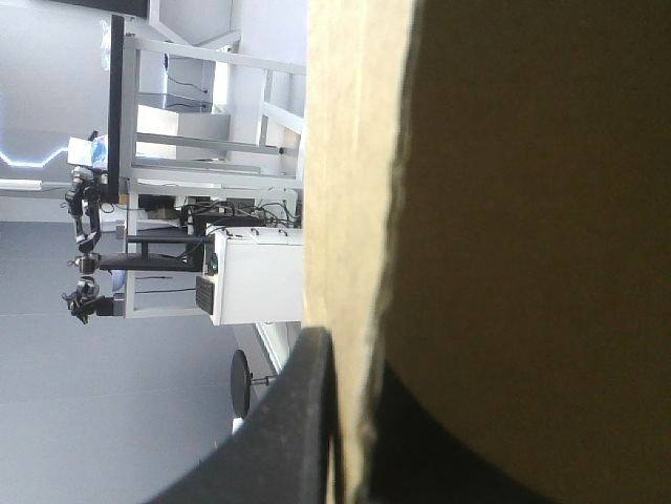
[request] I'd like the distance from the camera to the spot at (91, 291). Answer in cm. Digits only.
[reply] 279
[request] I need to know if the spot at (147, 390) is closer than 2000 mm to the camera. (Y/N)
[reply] N
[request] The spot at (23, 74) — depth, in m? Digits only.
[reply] 3.41
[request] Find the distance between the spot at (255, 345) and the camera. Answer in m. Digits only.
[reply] 3.55
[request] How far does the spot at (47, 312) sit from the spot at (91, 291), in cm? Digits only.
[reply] 69
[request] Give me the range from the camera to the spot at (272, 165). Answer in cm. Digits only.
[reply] 382
